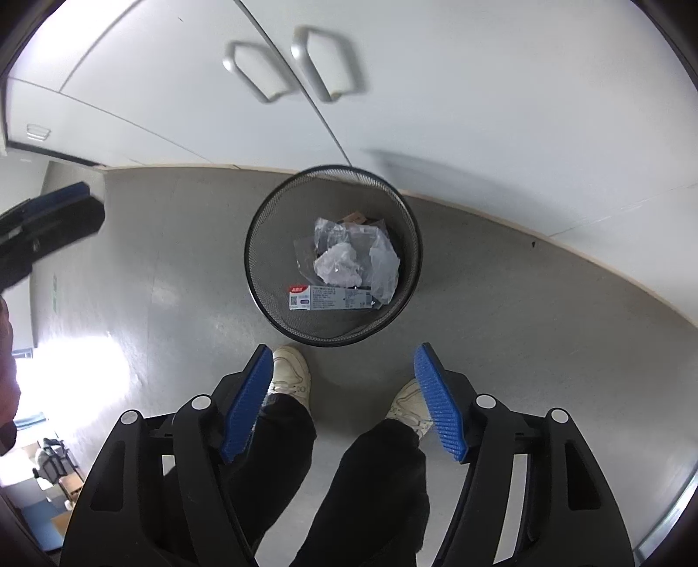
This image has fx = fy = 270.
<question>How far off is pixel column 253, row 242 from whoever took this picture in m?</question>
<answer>Approximately 0.383 metres</answer>
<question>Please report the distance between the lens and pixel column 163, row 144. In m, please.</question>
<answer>Approximately 0.459 metres</answer>
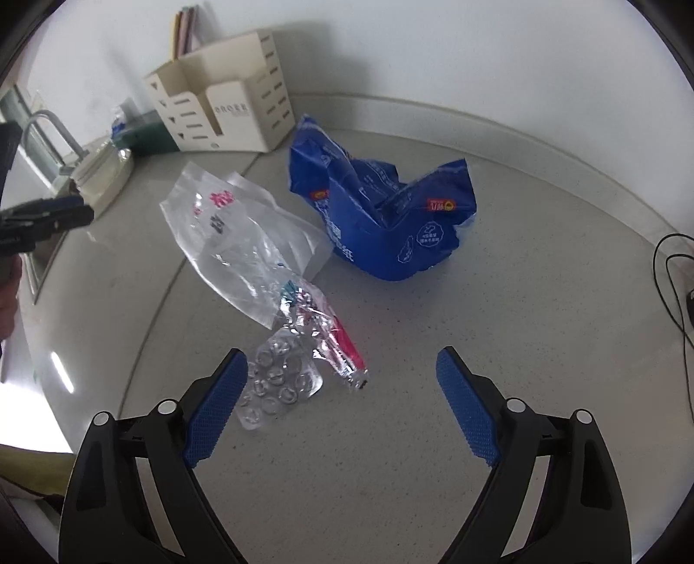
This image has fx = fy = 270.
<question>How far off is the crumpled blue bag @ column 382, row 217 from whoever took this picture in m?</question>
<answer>Approximately 0.133 metres</answer>
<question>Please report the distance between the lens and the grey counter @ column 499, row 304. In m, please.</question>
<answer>Approximately 0.201 metres</answer>
